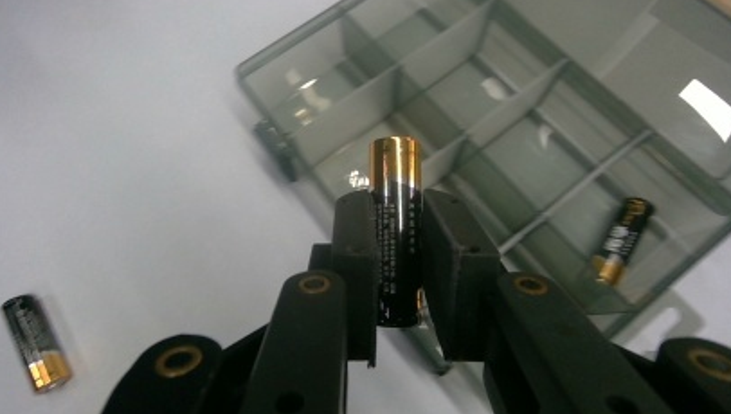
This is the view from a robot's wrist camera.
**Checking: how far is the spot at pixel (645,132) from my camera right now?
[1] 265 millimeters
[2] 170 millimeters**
2

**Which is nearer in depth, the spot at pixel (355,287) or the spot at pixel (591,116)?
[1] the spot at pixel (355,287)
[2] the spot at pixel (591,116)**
1

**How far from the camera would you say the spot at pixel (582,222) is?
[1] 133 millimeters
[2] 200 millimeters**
2

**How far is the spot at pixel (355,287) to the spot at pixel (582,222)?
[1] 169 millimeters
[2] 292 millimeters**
1

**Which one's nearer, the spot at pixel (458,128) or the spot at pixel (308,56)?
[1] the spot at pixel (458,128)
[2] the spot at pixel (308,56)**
1

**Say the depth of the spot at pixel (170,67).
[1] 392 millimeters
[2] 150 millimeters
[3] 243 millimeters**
3

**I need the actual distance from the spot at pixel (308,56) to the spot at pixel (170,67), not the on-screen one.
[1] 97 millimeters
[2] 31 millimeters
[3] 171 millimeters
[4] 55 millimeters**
1

